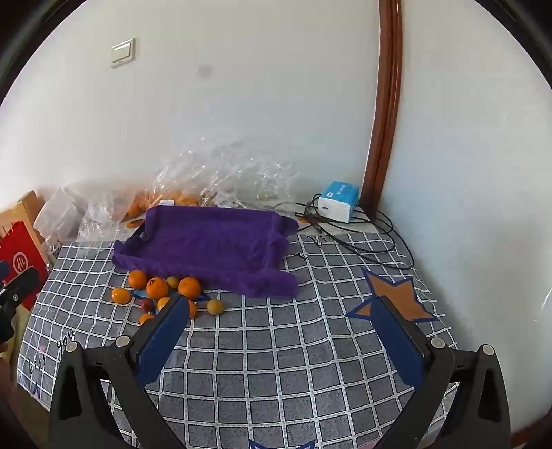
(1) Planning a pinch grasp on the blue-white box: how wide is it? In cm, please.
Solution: 9.6 cm
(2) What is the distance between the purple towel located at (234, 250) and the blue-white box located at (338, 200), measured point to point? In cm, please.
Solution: 28.7 cm
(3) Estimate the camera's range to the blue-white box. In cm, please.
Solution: 52.9 cm
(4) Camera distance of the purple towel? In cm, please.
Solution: 43.7 cm
